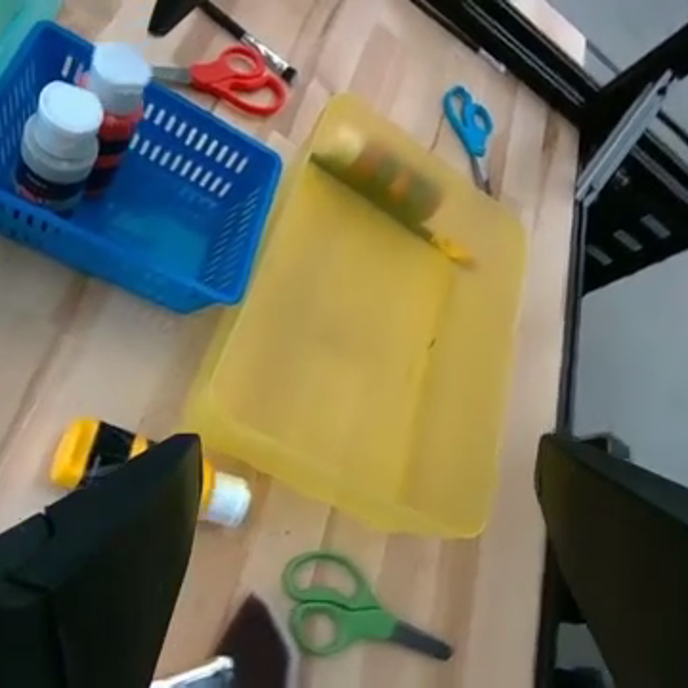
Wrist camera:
To bring the yellow paint bottle at column 96, row 446 to the middle of the view, should the image content be dragged right or left?
=> Right.
If a person described the yellow paint bottle at column 96, row 446 as being to the left of the silver-white cap at column 232, row 495 here, did they get it right?
=> Yes.
Dragging a cursor across the photo from the right edge to the left edge, which would it pass first, the white cap at column 117, row 77 or the silver-white cap at column 232, row 495?
=> The silver-white cap.
Gripper's trailing side when heading for the white cap at column 117, row 77, camera view: right or left?
=> Right.
